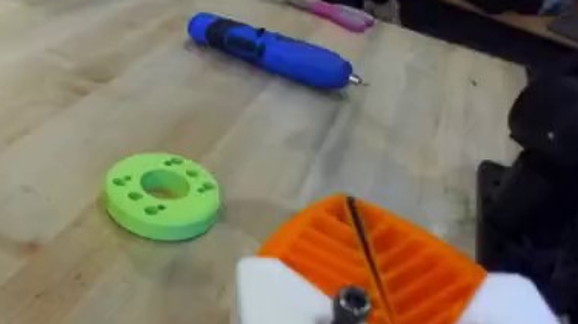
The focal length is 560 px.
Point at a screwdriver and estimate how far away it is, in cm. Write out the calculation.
Pixel: (272, 48)
Edges: (266, 71), (279, 33)
Apparent size = √((279 - 266)² + (71 - 33)²) = 40 px
Real size ≈ 4.5 cm
Depth = focal length × real size / apparent size = 560 × 4.5 / 40 = 63.0 cm
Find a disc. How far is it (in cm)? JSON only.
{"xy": [160, 197], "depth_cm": 43.6}
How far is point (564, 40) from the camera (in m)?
1.518
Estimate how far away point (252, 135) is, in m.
0.547
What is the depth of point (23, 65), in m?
0.564
